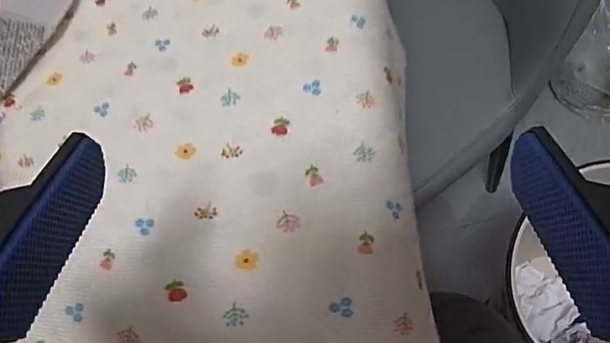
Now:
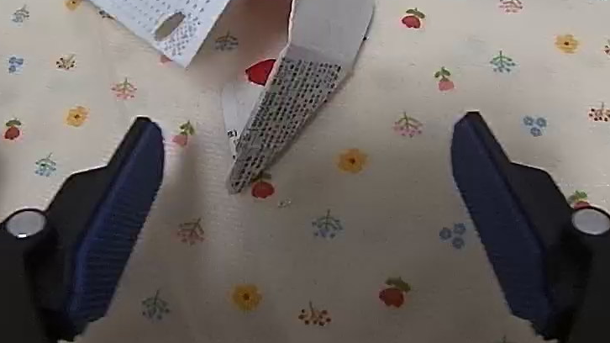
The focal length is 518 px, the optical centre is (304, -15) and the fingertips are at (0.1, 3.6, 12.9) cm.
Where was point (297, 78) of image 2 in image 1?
[11, 30]
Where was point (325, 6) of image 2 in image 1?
out of view
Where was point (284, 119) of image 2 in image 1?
[11, 56]
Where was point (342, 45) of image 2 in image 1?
[44, 14]
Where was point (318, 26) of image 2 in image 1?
[22, 2]
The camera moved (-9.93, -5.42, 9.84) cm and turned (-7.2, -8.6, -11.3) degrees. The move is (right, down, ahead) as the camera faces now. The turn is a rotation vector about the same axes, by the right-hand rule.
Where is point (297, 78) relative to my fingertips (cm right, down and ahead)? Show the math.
In image 1: (11, 30)
Lens distortion: too large to triangulate
Depth by eye ~ 12.9 cm
Right of the camera = (x - centre x) * depth / focal length = (297 - 304) * 12.9 / 518 = -0.2 cm
Down from the camera = (y - centre y) * depth / focal length = (78 - (-15)) * 12.9 / 518 = 2.3 cm
Offset = (right, down, depth) - fingertips = (-0.2, 2.3, 12.9) - (0.1, 3.6, 12.9) = (-0.3, -1.3, 0.0) cm
Between the fingers? maybe
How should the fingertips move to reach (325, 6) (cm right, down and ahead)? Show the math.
In image 1: out of view, so can't triangulate
Depth by eye ~ 13.7 cm
Right of the camera = (x - centre x) * depth / focal length = (325 - 304) * 13.7 / 518 = 0.6 cm
Down from the camera = (y - centre y) * depth / focal length = (6 - (-15)) * 13.7 / 518 = 0.6 cm
Offset = (right, down, depth) - fingertips = (0.6, 0.6, 13.7) - (0.1, 3.6, 12.9) = (0.5, -3.0, 0.8) cm
Between the fingers? no
